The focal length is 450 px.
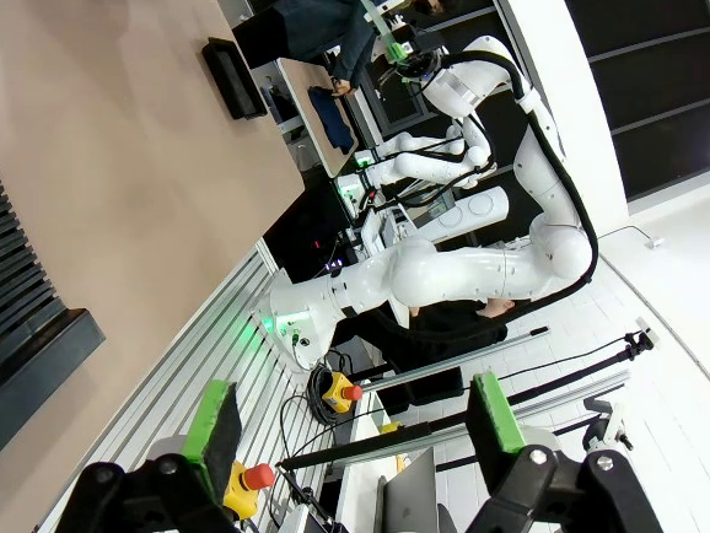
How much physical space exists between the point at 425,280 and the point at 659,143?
5023 millimetres

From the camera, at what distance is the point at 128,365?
0.378 metres

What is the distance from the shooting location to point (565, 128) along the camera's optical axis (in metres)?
4.222

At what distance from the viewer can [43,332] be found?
0.269m

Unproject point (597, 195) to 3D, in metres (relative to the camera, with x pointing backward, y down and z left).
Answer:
(-4.455, -0.791, -2.724)

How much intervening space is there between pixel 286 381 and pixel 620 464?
0.923 metres

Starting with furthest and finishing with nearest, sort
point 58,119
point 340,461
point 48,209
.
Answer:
point 340,461, point 58,119, point 48,209

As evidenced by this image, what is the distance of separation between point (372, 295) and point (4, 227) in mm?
781

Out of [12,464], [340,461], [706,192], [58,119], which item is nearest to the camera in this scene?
[12,464]

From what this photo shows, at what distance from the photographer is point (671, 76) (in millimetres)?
3898

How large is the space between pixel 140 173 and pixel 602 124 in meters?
4.904

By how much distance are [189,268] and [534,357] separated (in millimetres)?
3422

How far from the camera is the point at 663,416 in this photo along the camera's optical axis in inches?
85.80

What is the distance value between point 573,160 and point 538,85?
89.4 centimetres

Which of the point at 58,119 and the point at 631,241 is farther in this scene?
the point at 631,241

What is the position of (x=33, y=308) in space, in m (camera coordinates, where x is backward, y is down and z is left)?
(-0.270, 0.032, 0.239)

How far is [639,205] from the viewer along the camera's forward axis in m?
4.469

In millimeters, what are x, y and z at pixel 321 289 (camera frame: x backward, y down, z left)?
(-991, 51, 75)

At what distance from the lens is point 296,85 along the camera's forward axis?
1907 millimetres

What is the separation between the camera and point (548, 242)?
84.3cm

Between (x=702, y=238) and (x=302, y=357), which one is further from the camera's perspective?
(x=702, y=238)

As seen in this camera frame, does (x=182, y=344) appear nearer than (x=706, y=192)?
Yes

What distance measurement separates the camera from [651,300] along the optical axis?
3178mm
